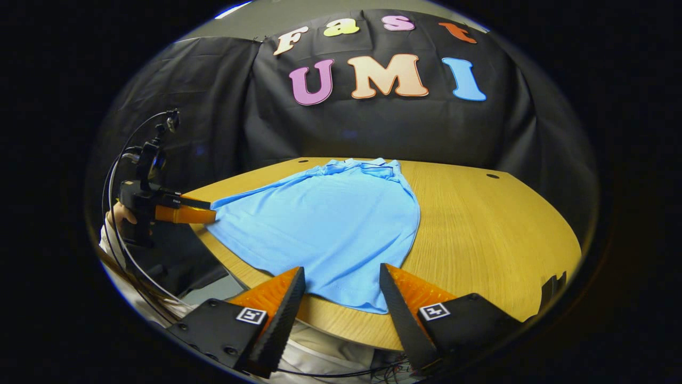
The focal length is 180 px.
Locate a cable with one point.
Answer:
(112,176)

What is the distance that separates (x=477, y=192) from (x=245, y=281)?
47.7 centimetres

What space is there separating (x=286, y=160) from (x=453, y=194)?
3.101 feet

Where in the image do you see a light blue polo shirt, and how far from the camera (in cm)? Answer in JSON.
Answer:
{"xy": [330, 224], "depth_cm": 24.8}

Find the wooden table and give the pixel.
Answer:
[490,229]

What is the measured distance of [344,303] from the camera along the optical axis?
0.382ft

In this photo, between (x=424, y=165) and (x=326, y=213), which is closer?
(x=326, y=213)

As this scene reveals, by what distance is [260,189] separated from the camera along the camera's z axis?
15.87 inches

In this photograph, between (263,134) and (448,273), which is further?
(263,134)

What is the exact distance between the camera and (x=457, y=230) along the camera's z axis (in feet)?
0.640

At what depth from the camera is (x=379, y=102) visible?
666 millimetres

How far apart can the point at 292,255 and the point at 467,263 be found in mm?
200

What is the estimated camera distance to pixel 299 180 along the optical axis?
0.471 m

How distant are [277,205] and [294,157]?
753 mm

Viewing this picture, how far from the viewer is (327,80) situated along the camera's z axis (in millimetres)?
685

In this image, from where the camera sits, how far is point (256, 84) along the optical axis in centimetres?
81.3

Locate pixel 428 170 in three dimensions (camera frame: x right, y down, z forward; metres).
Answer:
(0.298, -0.102, 0.532)

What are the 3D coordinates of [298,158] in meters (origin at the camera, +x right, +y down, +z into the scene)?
(-0.258, -0.253, 0.953)

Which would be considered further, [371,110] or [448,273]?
[371,110]

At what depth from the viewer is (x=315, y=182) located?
46.3 centimetres
